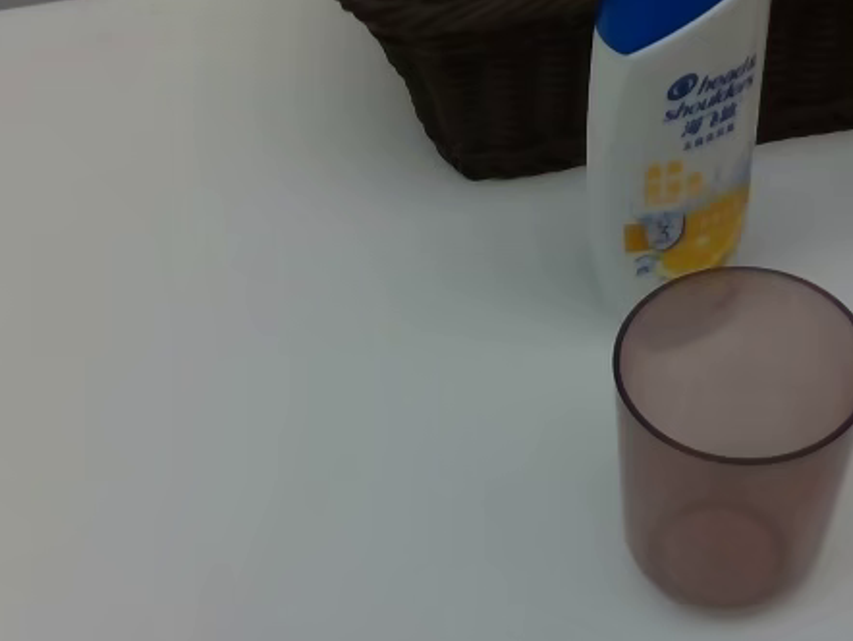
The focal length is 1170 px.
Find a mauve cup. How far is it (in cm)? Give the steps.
Position in the image: (738, 435)
Edge pixels: (743, 267), (743, 611)
Span in pixels = 611 - 267 = 344 px
True span ≈ 11.0 cm
Distance from the camera = focal length * true span / span in pixels = 1170 * 11.0 / 344 = 37.4 cm
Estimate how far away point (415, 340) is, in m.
0.466
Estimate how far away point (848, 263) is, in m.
0.479
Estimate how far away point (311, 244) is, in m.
0.500
